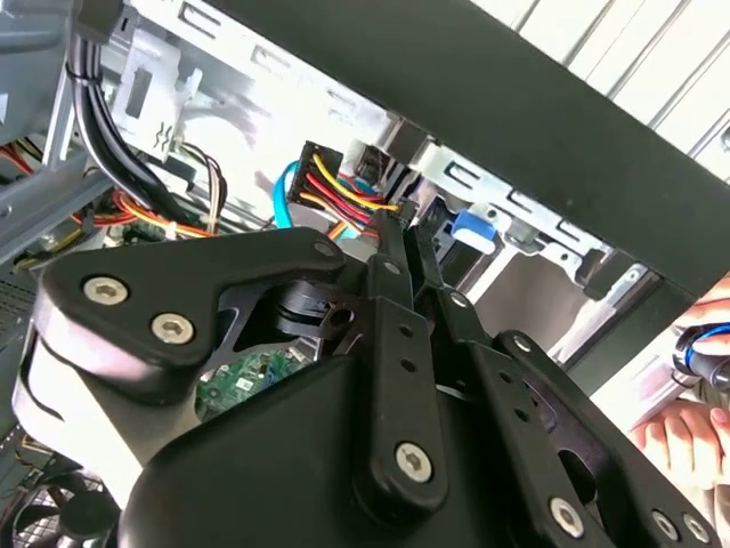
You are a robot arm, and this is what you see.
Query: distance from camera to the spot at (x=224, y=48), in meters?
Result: Approximately 0.130 m.
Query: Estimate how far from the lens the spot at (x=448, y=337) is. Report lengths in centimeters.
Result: Approximately 11.5 cm.
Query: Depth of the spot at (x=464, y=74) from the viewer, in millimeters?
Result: Approximately 130 mm.
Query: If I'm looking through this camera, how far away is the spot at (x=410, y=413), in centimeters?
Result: Approximately 7.4 cm.
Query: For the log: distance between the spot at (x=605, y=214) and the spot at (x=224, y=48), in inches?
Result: Approximately 5.2 in.
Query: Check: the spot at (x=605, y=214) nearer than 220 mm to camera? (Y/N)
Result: Y.
